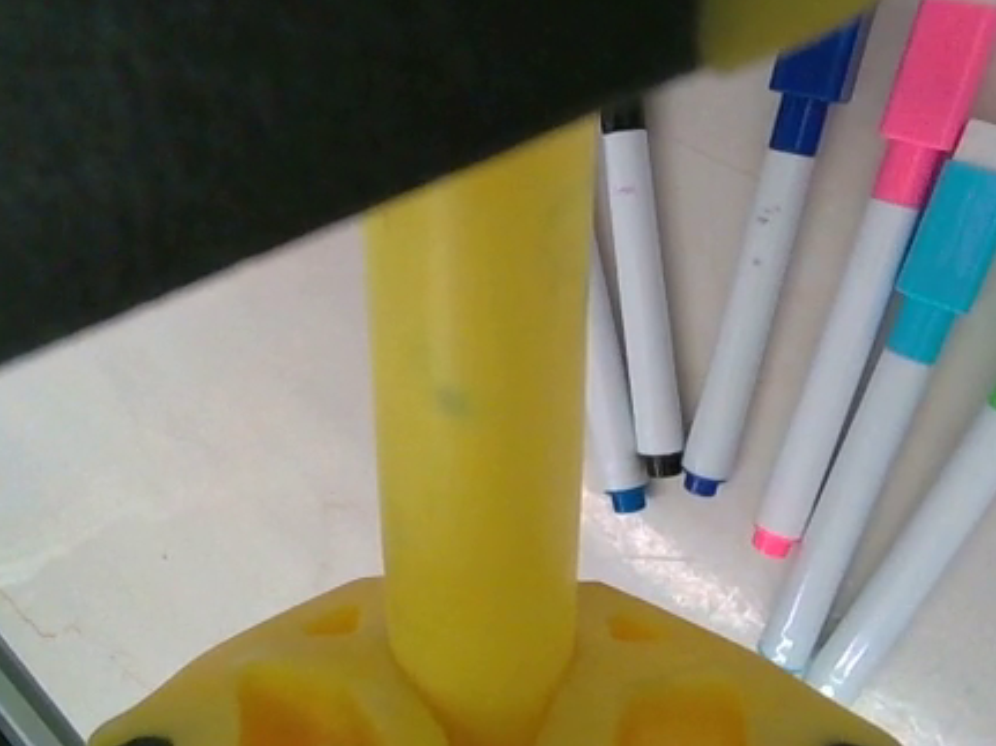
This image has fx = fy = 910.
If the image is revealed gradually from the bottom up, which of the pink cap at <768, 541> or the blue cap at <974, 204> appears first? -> The pink cap
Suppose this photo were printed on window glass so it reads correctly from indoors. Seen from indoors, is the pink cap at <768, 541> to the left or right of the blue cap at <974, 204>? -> Left
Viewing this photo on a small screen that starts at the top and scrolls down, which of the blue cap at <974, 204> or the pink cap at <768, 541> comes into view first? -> The blue cap
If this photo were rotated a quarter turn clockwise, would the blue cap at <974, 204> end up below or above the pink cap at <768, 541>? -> Below
